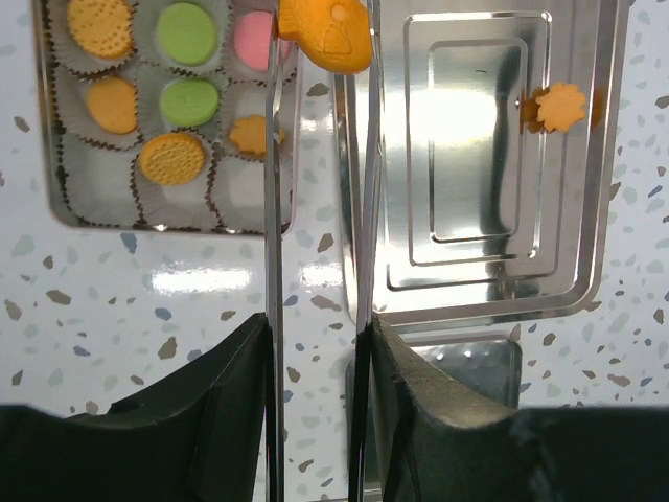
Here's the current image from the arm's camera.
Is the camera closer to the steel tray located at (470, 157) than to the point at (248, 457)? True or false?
False
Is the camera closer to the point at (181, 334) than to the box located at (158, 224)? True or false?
False
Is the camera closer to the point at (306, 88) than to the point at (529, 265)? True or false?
True
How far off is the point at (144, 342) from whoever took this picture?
Depth: 0.387 meters.
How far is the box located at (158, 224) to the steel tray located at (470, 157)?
Straight line: 0.282 meters.
